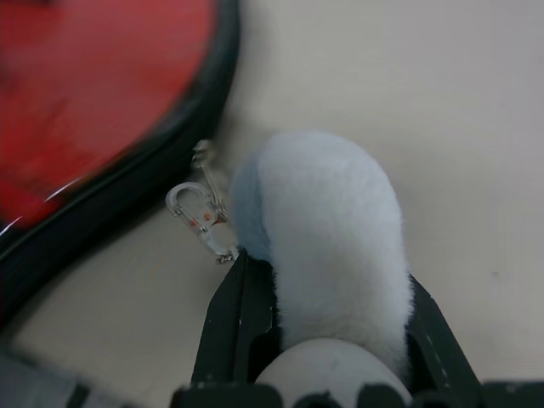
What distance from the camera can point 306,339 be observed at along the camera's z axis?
6.2 cm

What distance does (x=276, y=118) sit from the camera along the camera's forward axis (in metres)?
0.15

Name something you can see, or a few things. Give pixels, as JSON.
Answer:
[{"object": "small clear clasp", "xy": [201, 216]}]

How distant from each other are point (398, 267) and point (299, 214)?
0.02 m

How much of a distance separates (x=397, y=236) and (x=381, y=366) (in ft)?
0.08

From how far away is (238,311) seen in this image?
65 mm

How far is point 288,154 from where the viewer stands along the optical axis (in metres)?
0.07

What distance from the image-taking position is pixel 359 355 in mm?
54

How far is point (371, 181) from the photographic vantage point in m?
0.07

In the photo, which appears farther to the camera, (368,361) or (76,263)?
(76,263)

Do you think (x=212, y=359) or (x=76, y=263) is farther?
(x=76, y=263)

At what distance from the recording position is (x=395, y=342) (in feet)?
0.20

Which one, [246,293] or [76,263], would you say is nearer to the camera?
[246,293]

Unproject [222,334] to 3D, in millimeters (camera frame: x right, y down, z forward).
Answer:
(-8, 24, 61)

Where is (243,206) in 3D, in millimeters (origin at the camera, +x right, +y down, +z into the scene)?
(-6, 1, 77)

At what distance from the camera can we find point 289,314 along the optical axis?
6.3 cm
